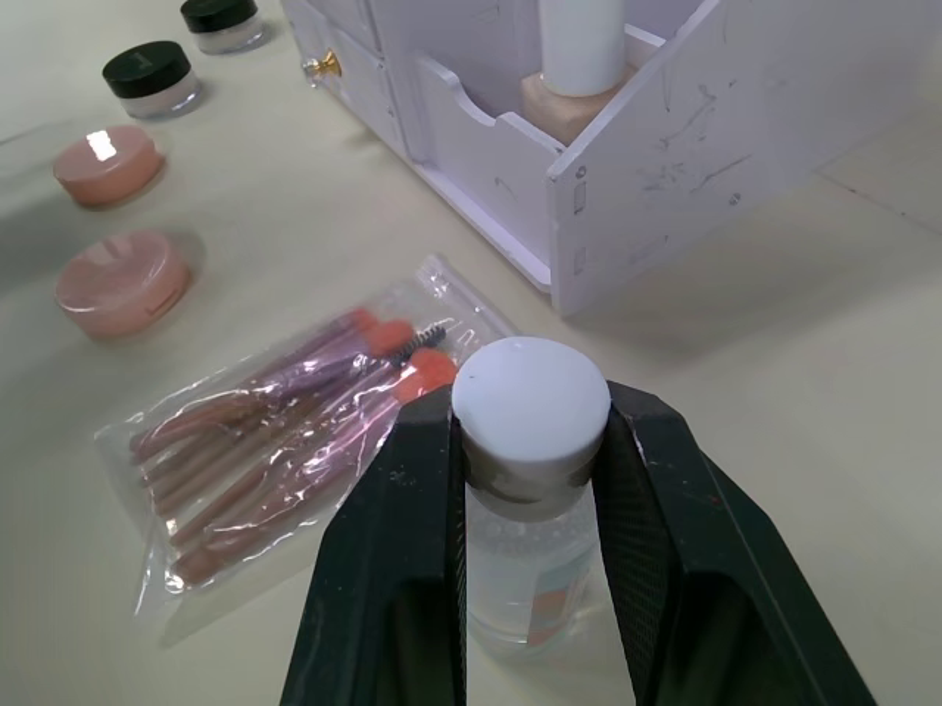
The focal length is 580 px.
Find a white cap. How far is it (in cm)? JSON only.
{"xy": [530, 400], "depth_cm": 8.2}
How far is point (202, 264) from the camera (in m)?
0.27
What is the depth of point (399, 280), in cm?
24.4
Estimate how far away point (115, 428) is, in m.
0.21
